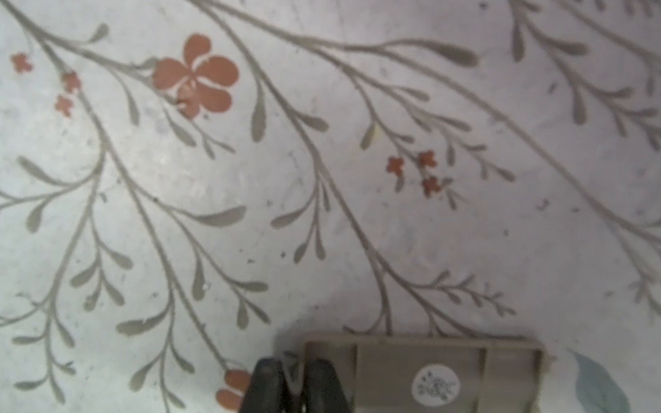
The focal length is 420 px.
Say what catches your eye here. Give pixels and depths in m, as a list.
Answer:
- greyish-beige battery cover [432, 386]: 0.106 m

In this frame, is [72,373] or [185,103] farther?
[72,373]

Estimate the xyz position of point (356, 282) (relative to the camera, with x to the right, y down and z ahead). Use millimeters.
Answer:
(5, 15, 96)

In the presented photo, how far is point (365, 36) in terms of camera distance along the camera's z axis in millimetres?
75

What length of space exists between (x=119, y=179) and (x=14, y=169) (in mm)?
22

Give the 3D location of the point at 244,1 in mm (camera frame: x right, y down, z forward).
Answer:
(-16, -35, 71)

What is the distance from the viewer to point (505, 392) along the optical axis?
4.28 inches

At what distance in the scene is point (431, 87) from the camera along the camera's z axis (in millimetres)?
80

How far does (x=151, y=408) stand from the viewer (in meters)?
0.107

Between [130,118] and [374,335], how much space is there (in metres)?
0.070

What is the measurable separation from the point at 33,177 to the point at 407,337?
0.089 metres

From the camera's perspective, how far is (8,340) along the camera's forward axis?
0.098 m

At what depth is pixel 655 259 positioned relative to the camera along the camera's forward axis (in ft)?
0.320

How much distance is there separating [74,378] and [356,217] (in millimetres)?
79

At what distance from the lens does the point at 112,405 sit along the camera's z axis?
106mm

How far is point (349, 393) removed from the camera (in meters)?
0.106

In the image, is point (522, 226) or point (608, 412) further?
point (608, 412)
